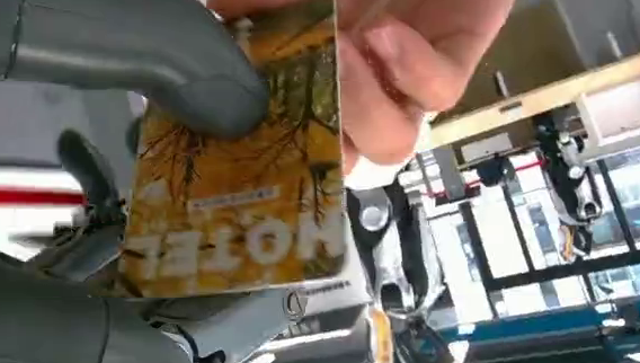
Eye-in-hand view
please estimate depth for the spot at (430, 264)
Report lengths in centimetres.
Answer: 174.5 cm.
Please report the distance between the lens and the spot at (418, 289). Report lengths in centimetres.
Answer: 166.7 cm.
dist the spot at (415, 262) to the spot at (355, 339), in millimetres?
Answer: 5708 mm.
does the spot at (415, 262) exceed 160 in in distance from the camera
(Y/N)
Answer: N.
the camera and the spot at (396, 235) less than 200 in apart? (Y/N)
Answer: Y.
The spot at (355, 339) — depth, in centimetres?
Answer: 703.7 cm.
